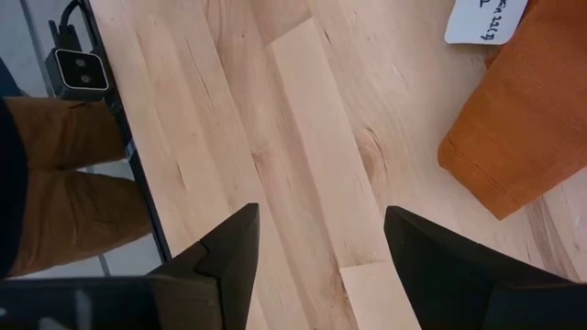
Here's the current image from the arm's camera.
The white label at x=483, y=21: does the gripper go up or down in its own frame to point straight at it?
Up
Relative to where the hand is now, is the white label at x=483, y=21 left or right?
Right
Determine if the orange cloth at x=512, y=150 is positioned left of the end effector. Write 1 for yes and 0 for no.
0
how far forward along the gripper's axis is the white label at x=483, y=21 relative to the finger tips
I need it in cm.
8.5 cm
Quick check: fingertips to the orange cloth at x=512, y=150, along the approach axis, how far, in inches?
2.0 in
